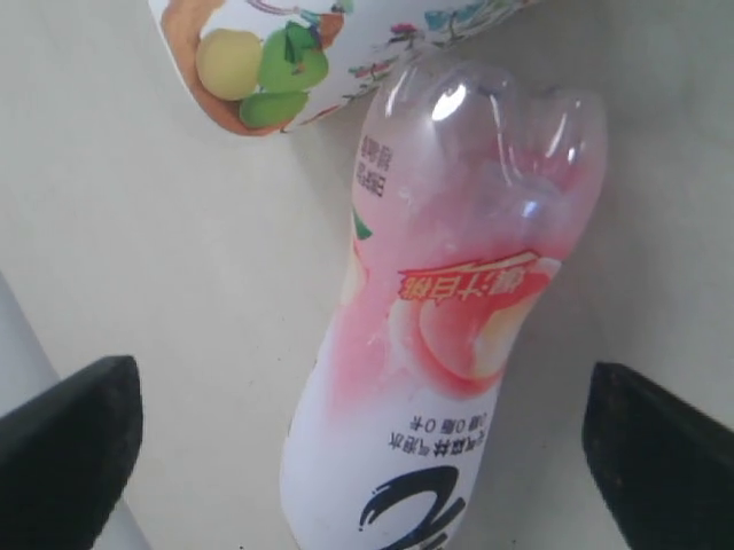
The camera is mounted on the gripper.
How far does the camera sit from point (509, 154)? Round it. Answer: Maybe 5 inches.
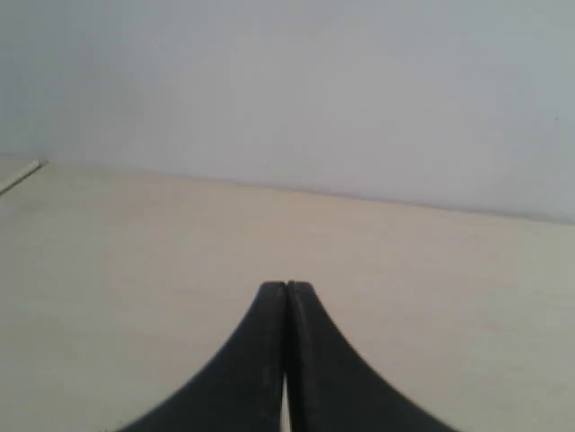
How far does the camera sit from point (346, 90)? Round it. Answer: Maybe 24 inches.
